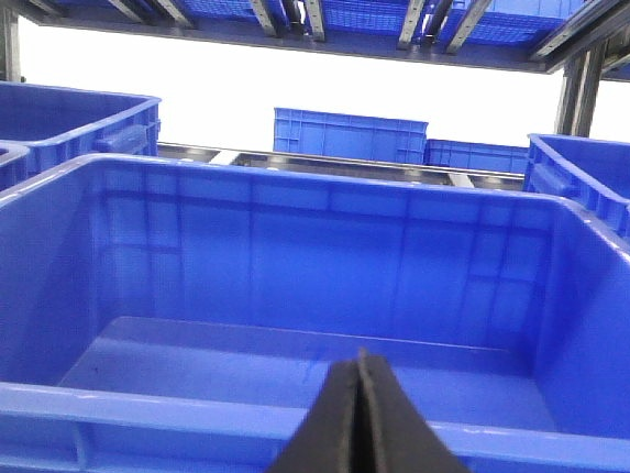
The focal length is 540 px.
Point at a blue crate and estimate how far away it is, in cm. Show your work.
Location: (301, 131)
Endpoints: (275, 129), (424, 143)
Span in the image = √((424 - 275)² + (143 - 129)²) = 150 px
True span ≈ 42.1 cm
Depth = focal length × true span / span in the image = 540 × 42.1 / 150 = 151.6 cm
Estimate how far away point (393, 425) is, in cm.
8.5
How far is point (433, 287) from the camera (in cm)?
51.1
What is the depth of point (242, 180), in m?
0.47
